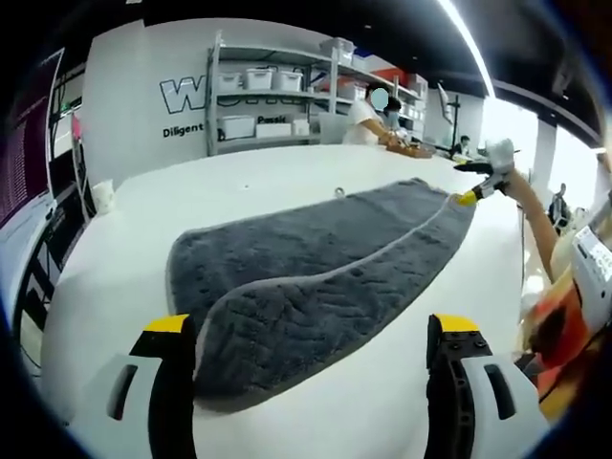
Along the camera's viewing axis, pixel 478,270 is 0.233 metres out.
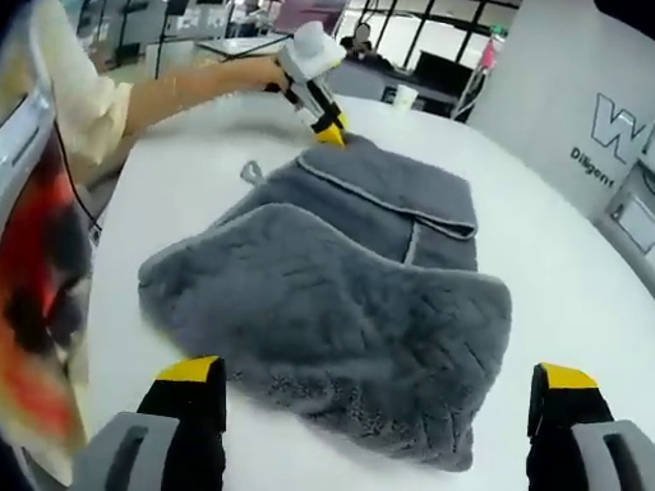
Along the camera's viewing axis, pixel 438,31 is 2.911 metres out.
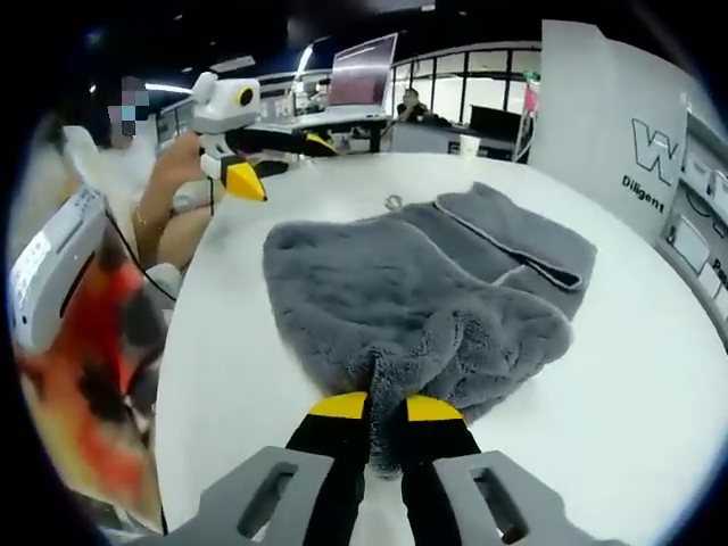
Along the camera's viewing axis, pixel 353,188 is 0.418 metres out.
